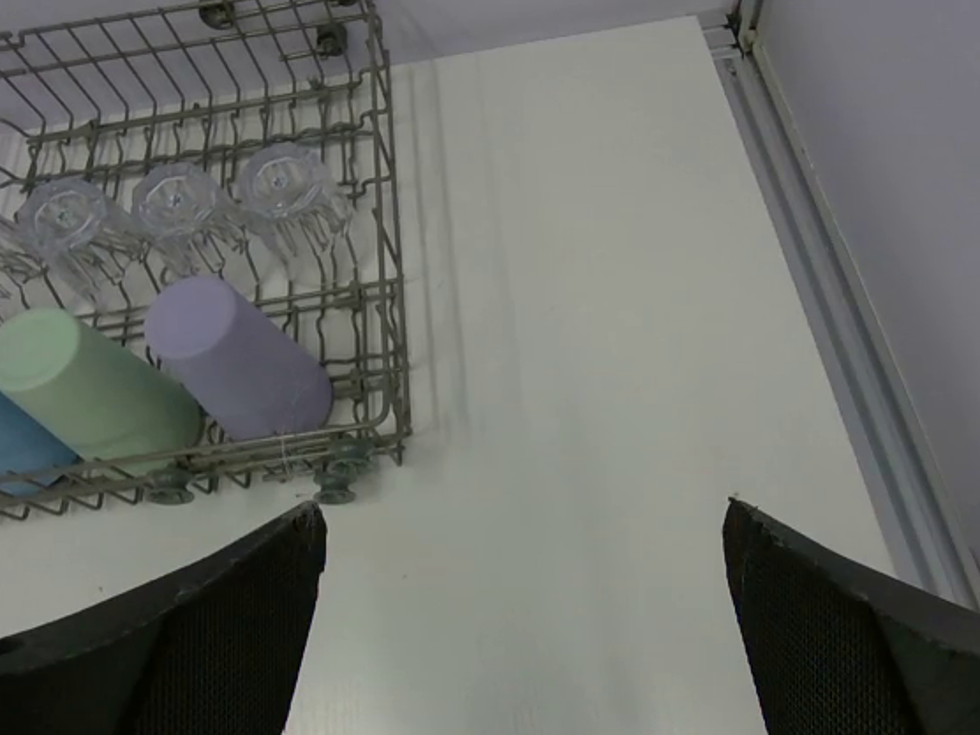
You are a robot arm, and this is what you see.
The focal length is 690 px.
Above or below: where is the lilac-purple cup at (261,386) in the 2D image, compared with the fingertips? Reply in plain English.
In the 2D image, the lilac-purple cup at (261,386) is above the fingertips.
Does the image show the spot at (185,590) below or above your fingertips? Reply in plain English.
The spot at (185,590) appears below the fingertips in the image.
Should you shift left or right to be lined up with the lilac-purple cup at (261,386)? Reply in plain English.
Pretty sure it's left.
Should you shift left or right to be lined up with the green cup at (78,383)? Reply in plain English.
Pretty sure it's left.
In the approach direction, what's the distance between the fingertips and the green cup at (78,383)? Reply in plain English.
The green cup at (78,383) is 0.211 m ahead.
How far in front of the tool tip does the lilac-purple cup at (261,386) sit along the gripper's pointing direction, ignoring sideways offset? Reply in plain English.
I'd say 0.233 m.
